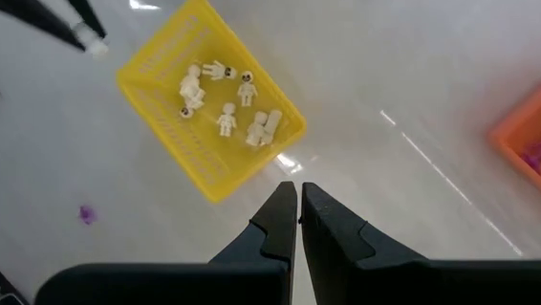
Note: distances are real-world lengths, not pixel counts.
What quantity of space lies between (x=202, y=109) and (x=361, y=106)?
0.162 m

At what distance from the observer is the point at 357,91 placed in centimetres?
29.9

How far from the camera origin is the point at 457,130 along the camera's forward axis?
0.286m

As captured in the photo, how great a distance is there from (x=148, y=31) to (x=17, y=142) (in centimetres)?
21.9

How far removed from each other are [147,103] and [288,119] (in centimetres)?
13.5

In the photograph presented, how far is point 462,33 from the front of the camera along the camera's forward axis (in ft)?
0.907

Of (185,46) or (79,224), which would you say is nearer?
(185,46)

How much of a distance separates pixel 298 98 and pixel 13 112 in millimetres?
345

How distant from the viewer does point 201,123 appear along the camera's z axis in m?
0.326

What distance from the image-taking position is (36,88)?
367 millimetres

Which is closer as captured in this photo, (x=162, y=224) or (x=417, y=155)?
(x=417, y=155)

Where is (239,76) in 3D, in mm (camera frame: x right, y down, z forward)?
(-31, -76, 312)

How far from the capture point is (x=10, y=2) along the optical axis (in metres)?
0.168

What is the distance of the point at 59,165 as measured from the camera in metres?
0.372

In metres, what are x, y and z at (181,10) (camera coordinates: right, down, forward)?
(-0.077, -0.122, 0.264)

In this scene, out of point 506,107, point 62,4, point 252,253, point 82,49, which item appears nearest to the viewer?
point 252,253

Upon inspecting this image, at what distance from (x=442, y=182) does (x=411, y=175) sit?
0.029 meters

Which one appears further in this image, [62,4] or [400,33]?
[62,4]

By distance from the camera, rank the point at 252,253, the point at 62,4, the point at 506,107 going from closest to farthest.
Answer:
the point at 252,253 → the point at 506,107 → the point at 62,4

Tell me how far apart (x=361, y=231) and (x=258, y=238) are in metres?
0.024

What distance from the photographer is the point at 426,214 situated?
30.0 cm

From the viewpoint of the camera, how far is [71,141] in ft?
1.198

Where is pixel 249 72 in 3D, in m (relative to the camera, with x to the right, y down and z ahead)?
(-0.020, -0.079, 0.304)
